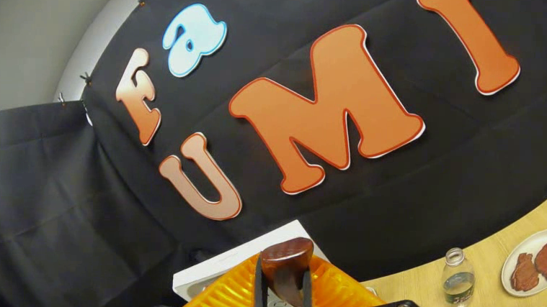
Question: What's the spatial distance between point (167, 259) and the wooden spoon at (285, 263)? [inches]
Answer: The distance is about 37.7in.

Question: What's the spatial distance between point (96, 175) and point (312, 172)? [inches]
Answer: The distance is about 32.8in.

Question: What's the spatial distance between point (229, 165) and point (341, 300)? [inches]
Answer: The distance is about 21.4in.

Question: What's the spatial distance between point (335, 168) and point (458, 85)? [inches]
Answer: The distance is about 13.7in.

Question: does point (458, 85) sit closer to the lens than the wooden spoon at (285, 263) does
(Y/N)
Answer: N

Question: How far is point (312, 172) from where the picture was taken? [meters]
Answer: 0.521m, roughly.

